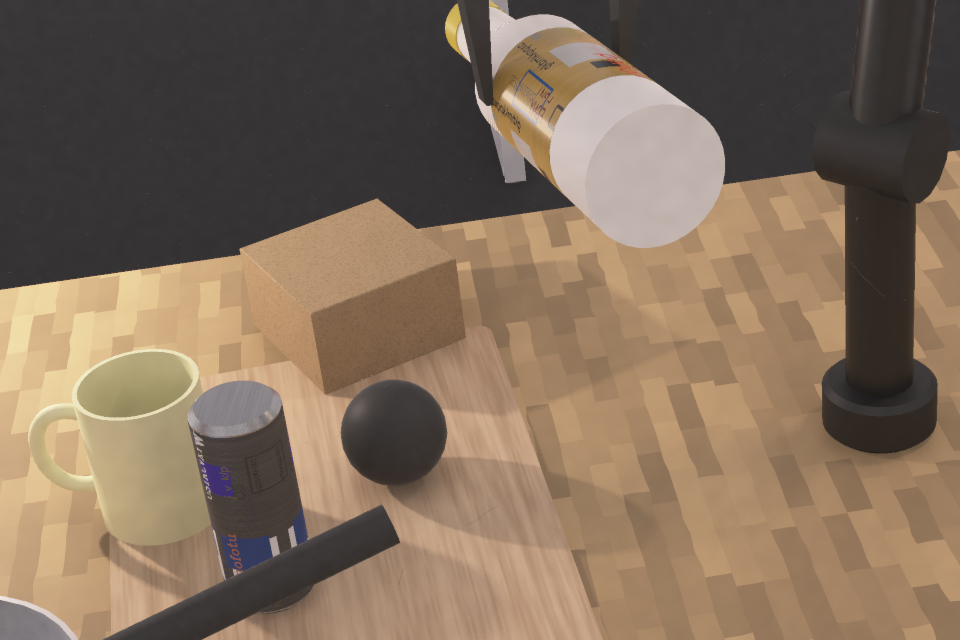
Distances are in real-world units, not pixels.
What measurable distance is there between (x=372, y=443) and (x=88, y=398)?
179 mm

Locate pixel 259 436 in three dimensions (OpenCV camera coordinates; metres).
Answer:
(-0.121, 0.064, 1.037)

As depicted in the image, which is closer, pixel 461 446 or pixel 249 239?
pixel 461 446

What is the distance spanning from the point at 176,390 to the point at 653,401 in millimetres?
311

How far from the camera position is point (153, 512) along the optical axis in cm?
115.7

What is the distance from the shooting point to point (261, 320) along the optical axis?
4.465ft

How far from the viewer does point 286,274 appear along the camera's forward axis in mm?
1307

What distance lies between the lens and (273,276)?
1306 mm

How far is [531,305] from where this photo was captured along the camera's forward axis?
53.90 inches

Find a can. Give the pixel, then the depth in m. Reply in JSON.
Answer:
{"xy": [248, 477], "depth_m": 1.046}

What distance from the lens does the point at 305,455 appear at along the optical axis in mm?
1235

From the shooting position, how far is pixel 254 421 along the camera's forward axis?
40.76 inches

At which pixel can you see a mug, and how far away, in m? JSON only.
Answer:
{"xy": [134, 449], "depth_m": 1.132}

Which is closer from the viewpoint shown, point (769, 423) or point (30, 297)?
point (769, 423)

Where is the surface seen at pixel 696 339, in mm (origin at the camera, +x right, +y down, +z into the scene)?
(150, 13, 1308)

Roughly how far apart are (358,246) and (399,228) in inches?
1.38

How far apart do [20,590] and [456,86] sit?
265.1 centimetres

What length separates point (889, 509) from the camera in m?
1.128
